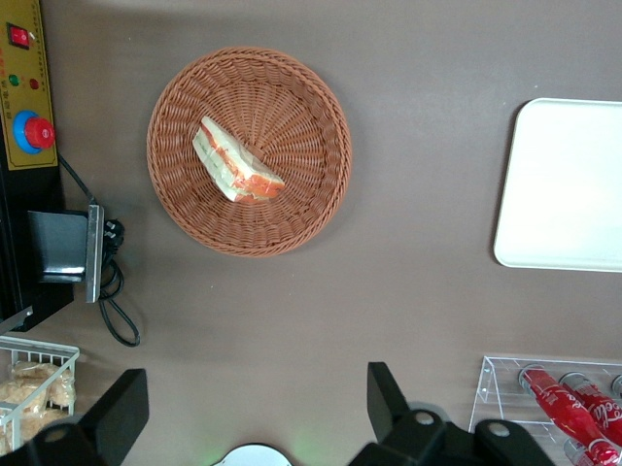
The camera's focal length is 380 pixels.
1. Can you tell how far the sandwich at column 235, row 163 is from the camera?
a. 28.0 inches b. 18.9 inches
b
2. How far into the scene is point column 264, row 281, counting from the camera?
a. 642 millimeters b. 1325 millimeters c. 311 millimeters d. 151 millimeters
a
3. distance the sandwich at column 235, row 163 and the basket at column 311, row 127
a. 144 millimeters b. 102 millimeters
a
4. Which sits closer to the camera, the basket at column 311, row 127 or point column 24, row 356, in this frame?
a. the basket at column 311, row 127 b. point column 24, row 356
a
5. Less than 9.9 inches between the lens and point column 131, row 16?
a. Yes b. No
b
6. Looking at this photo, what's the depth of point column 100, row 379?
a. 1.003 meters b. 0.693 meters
b
